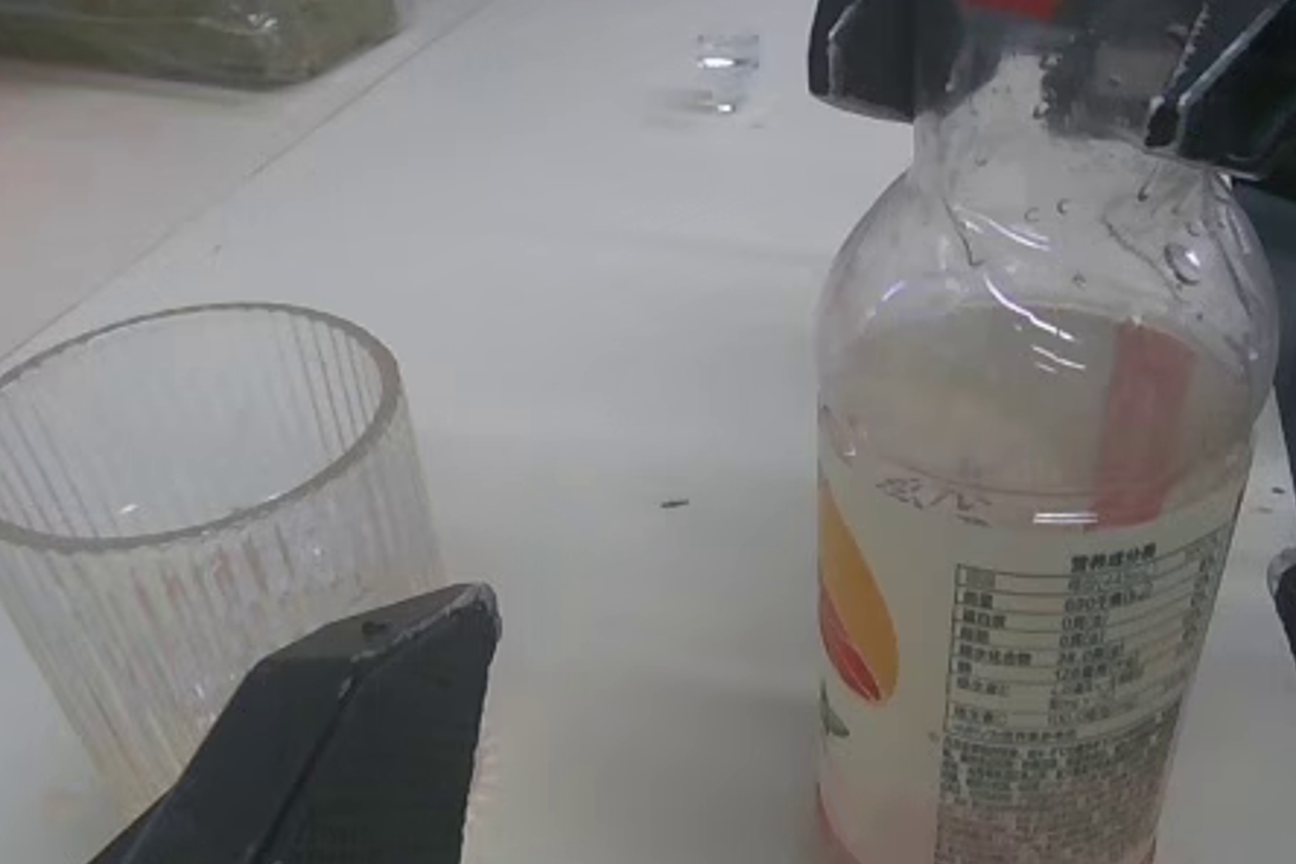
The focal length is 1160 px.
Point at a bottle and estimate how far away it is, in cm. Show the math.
Position in the image: (1046, 325)
Opposite edges: (822, 413), (1254, 420)
Apparent size = √((1254 - 822)² + (420 - 413)²) = 432 px
Physical size ≈ 5.6 cm
Depth = focal length × physical size / apparent size = 1160 × 5.6 / 432 = 15.0 cm
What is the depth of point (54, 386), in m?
0.19
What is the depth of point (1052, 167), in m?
0.14
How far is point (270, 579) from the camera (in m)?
0.17
